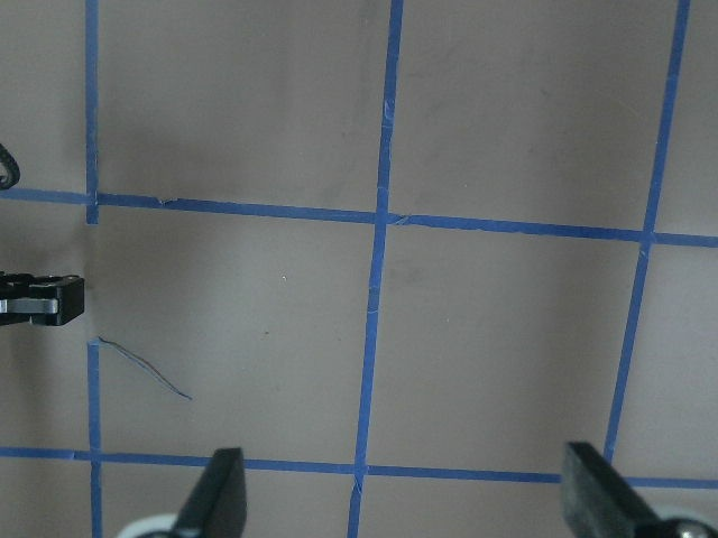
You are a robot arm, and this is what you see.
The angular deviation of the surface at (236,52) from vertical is 90 degrees.
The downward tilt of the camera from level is 79 degrees.
